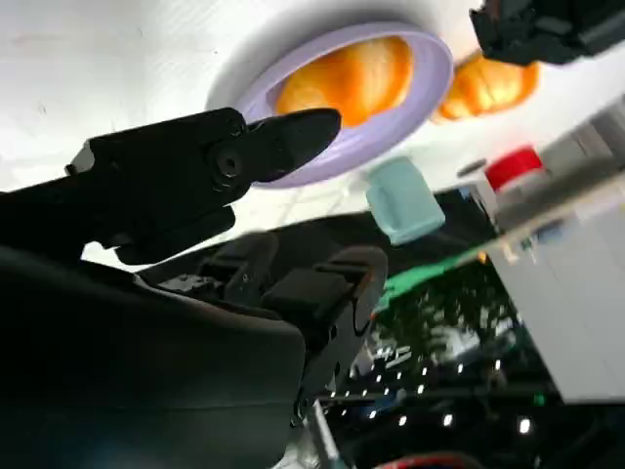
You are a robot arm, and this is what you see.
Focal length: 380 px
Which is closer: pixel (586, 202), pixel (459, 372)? Pixel (586, 202).
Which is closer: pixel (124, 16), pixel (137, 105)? Pixel (124, 16).
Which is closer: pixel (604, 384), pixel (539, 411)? Pixel (604, 384).
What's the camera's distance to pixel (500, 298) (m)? 3.71 m.
